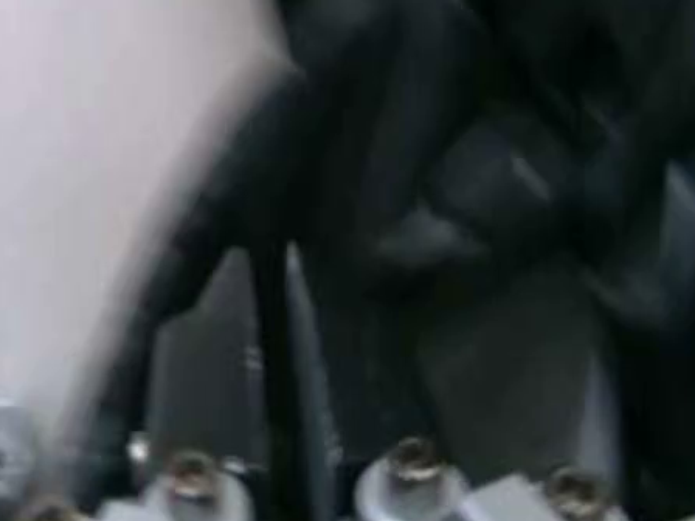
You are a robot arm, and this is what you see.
### Camera-to-pixel (17, 230) range?
0.598 meters

### how far is pixel (141, 196) from pixel (124, 48) in real life
0.086 meters

### how far away is pixel (17, 230) from pixel (67, 47)
0.146 meters

